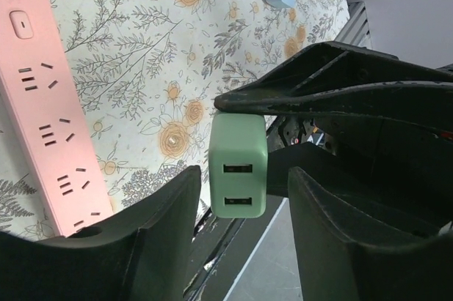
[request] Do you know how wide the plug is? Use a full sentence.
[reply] Side to side, the width of the plug is about 2.5 cm.
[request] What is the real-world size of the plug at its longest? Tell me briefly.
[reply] The maximum extent of the plug is roughly 5.0 cm.
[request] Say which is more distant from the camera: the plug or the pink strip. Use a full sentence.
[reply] Between the plug and the pink strip, the object deeper in the scene is the pink strip.
